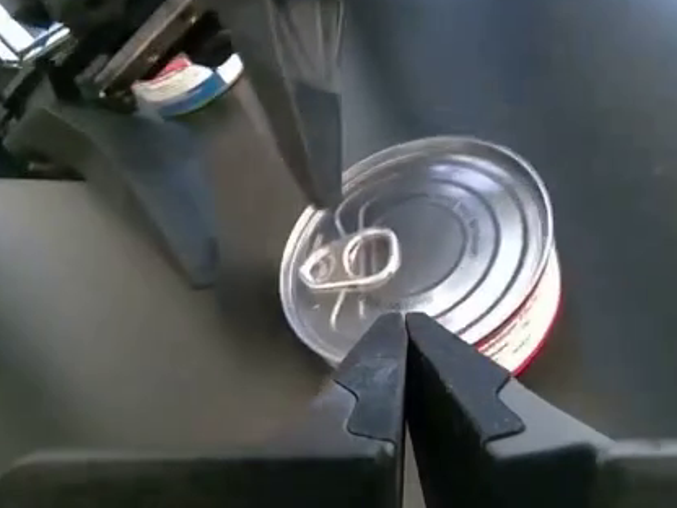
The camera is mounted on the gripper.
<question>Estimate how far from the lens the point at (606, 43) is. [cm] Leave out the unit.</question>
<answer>21.9</answer>
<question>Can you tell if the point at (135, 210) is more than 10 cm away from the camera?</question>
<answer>yep</answer>
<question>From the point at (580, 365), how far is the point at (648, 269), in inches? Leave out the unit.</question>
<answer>1.5</answer>
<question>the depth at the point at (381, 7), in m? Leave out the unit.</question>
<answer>0.327</answer>
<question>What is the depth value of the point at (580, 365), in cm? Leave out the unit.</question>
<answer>14.7</answer>
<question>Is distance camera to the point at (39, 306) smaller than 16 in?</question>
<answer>yep</answer>
